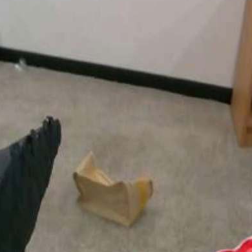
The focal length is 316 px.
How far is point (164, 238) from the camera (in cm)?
69.2
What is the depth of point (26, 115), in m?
1.047
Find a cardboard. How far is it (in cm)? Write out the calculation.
Position in the image: (113, 195)
Edge pixels: (73, 174), (146, 207)
Apparent span = √((146 − 73)² + (207 − 174)²) = 80 px
Real span ≈ 16.8 cm
Depth = focal length × real span / apparent span = 316 × 16.8 / 80 = 66.4 cm
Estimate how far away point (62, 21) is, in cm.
133.8
